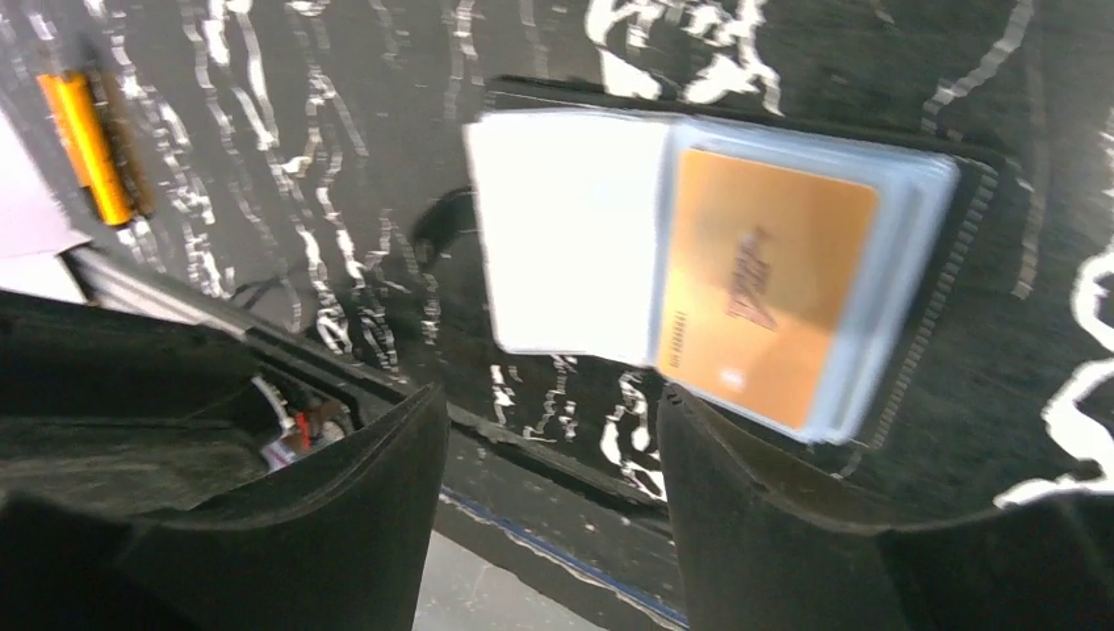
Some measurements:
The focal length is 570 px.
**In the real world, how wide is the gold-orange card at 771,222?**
2.1 in.

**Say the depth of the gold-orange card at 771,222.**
6.3 in.

